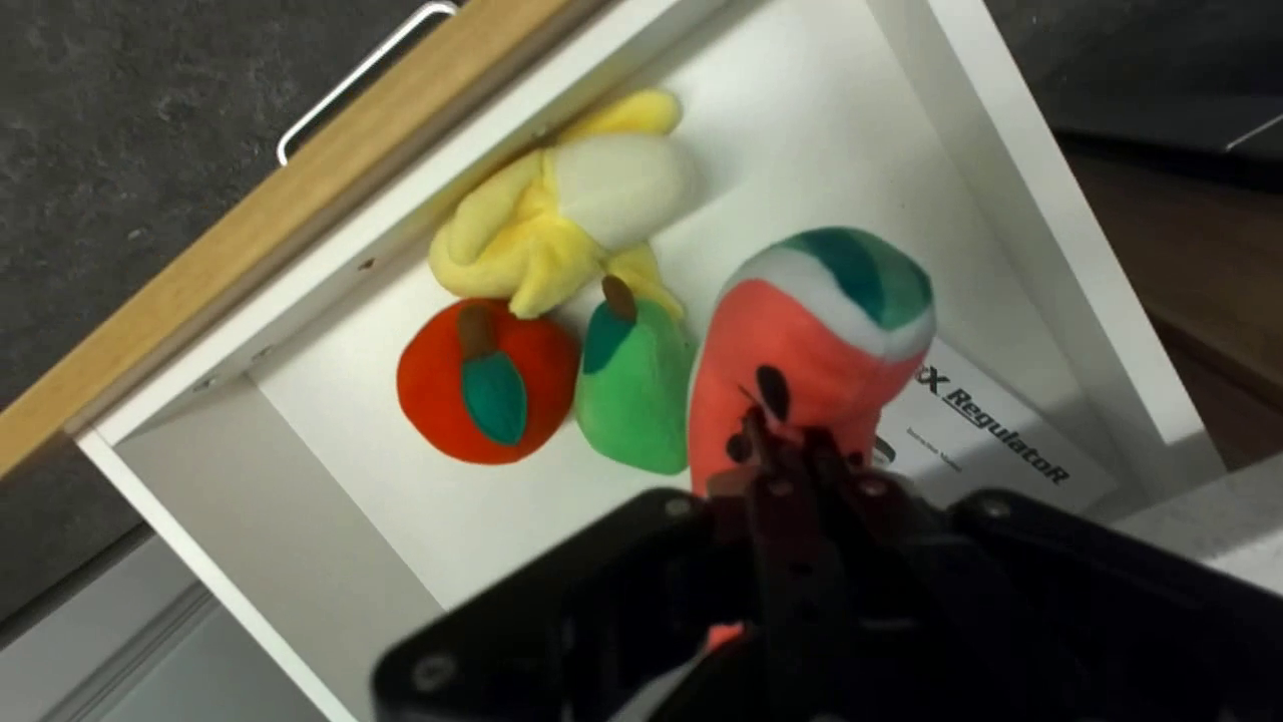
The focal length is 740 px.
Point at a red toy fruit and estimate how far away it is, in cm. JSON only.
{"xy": [540, 385], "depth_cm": 33.2}
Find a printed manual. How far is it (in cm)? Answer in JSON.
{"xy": [988, 432], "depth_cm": 35.6}
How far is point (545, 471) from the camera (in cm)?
41.1
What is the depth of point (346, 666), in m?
0.387
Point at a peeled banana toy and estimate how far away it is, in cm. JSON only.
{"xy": [621, 192], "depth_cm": 29.0}
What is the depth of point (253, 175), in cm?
116.8
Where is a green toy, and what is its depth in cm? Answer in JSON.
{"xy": [630, 400], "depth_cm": 32.2}
